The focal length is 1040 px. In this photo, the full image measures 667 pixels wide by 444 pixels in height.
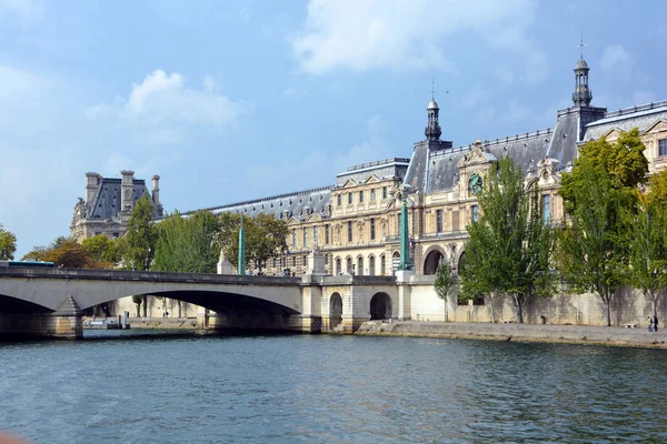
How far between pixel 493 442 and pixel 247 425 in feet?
29.7

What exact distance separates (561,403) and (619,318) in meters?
37.4

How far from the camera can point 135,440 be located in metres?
34.9

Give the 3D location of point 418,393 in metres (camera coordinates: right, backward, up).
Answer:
(3.77, -46.06, -7.61)

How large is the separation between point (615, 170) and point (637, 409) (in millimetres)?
39924

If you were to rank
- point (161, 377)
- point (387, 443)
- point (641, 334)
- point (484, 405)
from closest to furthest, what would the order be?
point (387, 443)
point (484, 405)
point (161, 377)
point (641, 334)

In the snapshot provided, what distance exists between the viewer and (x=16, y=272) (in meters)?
77.8

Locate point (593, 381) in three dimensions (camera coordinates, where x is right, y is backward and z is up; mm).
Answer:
(12166, -48719, -7477)

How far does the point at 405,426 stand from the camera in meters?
37.5

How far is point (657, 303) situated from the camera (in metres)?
75.1

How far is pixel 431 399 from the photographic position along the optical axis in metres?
44.2

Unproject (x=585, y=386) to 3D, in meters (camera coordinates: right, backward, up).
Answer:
(11.36, -46.91, -7.45)

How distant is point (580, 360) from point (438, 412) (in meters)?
20.7

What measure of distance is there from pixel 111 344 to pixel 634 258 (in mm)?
38504

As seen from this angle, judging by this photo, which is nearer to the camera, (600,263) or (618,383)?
(618,383)

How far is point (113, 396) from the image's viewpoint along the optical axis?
4519 centimetres

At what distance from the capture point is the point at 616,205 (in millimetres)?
75312

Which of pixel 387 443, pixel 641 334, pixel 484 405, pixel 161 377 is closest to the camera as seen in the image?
pixel 387 443

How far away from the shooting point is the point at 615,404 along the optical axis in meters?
41.5

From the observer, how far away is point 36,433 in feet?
119

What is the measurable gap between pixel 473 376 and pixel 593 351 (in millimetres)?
15799

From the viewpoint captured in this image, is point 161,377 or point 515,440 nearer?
point 515,440

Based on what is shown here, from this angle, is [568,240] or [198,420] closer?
[198,420]
